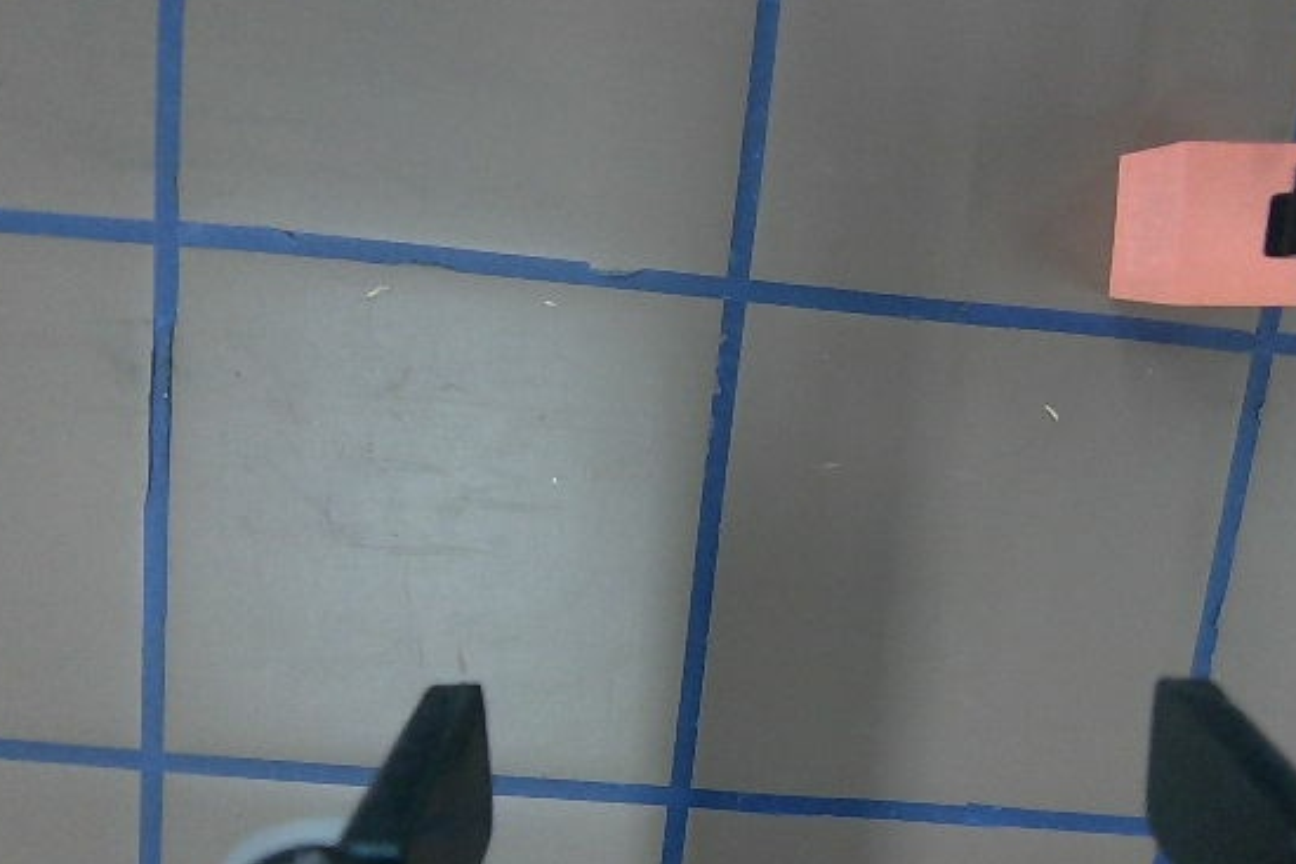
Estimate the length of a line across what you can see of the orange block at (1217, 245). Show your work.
Physical span ≈ 6.2 cm
Endpoints: (1216, 303), (1221, 141)
Span in pixels = √((1221 - 1216)² + (303 - 141)²) = 162 px
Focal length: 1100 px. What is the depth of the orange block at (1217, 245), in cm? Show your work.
Distance = focal length × physical span / span in pixels = 1100 × 6.2 / 162 = 42.1 cm
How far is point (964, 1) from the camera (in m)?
0.46
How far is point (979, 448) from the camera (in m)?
0.50
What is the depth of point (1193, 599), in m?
0.52
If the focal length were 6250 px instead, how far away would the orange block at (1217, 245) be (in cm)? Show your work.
Distance = focal length × physical span / span in pixels = 6250 × 6.2 / 162 = 239.2 cm
